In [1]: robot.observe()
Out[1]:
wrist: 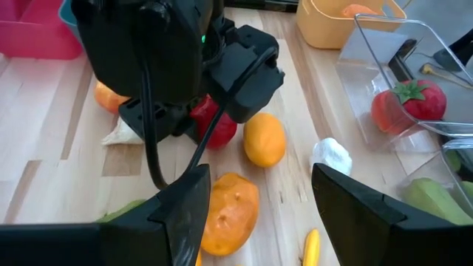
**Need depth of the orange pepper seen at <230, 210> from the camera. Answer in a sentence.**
That's 244 mm.

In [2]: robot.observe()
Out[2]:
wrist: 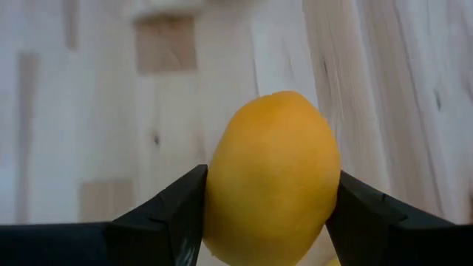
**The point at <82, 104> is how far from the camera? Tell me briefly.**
Maybe 176 mm.

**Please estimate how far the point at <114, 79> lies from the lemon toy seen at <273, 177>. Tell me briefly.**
Roughly 156 mm.

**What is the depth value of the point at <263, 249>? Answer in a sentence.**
Its depth is about 81 mm.

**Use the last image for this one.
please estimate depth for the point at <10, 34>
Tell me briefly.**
Depth: 182 mm.

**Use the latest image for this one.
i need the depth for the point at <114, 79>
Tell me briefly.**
179 mm or so.

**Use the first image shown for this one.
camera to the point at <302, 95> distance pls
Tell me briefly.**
430 mm, roughly.

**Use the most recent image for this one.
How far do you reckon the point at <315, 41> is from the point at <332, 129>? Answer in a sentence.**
My estimate is 71 mm.

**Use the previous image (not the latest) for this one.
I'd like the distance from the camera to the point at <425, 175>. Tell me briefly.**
About 330 mm.

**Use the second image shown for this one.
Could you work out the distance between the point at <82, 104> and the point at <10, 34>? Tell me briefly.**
Around 81 mm, point to point.

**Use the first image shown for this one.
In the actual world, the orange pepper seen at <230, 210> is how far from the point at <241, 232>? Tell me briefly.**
Roughly 24 mm in a straight line.

